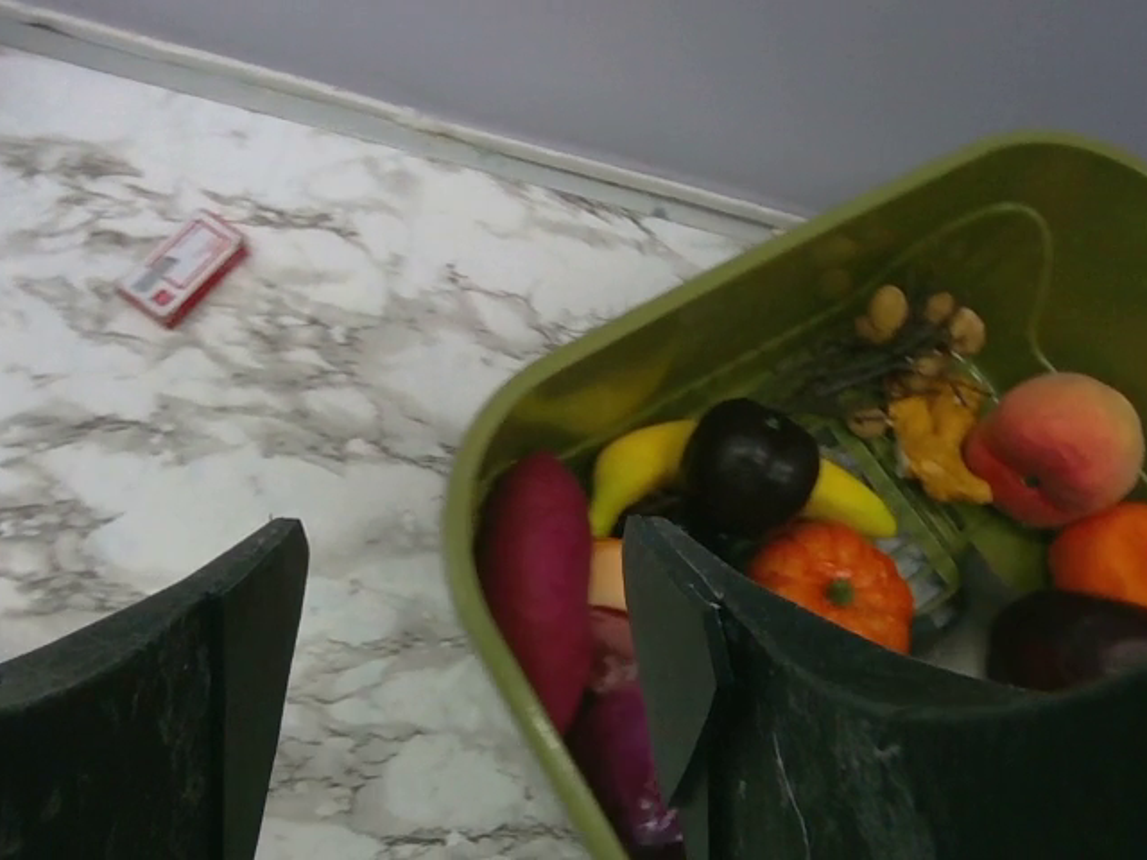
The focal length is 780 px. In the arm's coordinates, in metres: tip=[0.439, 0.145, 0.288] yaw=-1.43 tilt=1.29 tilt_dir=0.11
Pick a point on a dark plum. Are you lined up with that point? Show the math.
Dark plum: at (750, 463)
Spot straight below the gripper: (432, 681)
Error right in the picture ≈ 0.136 m
Error up in the picture ≈ 0.080 m
Picture right, in the arm's axes = (cos(yaw), sin(yaw)) = (cos(-1.43), sin(-1.43)) = (0.140, -0.990)
Picture up, in the arm's axes = (-sin(yaw), cos(yaw)) = (0.990, 0.140)
Move = error right × picture right + error up × picture up = 0.136 × (0.140, -0.990) + 0.080 × (0.990, 0.140) = (0.098, -0.123) m
Target = tip + move = (0.439, 0.145) + (0.098, -0.123) = (0.537, 0.022) m
Distance to move = √(0.098² + (-0.123)²) = 0.157 m
Lined up (within 0.02 m)? 0.157 ≥ 0.02, so no
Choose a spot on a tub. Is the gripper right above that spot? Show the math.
Tub: at (1117, 251)
Spot straight below the gripper: (432, 681)
Error right in the picture ≈ 0.326 m
Error up in the picture ≈ 0.184 m
Picture right, in the arm's axes = (cos(yaw), sin(yaw)) = (cos(-1.43), sin(-1.43)) = (0.140, -0.990)
Picture up, in the arm's axes = (-sin(yaw), cos(yaw)) = (0.990, 0.140)
Move = error right × picture right + error up × picture up = 0.326 × (0.140, -0.990) + 0.184 × (0.990, 0.140) = (0.228, -0.297) m
Target = tip + move = (0.439, 0.145) + (0.228, -0.297) = (0.667, -0.152) m
Distance to move = √(0.228² + (-0.297)²) = 0.374 m
Lined up (within 0.02 m)? 0.374 ≥ 0.02, so no
